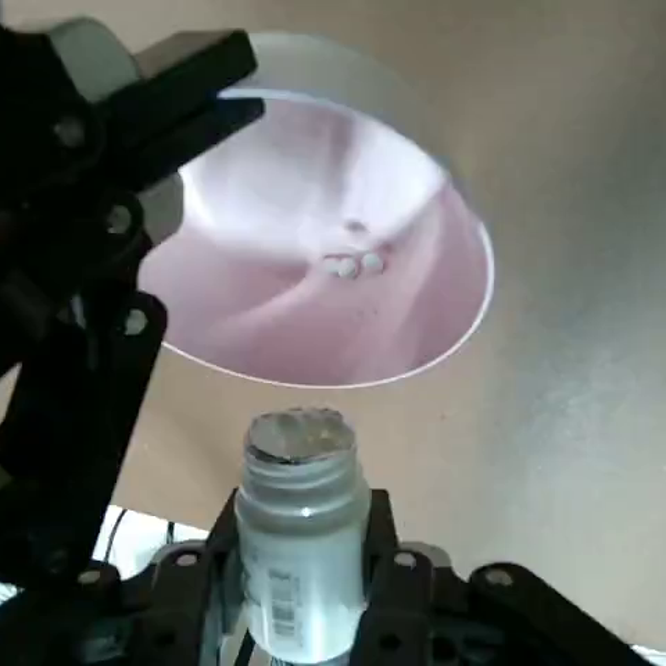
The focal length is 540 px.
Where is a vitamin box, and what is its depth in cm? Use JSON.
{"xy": [303, 534], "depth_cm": 11.6}
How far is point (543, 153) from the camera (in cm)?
26.1
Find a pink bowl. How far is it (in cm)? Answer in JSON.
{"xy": [318, 249], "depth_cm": 22.3}
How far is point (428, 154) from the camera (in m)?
0.13
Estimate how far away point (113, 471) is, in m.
0.11
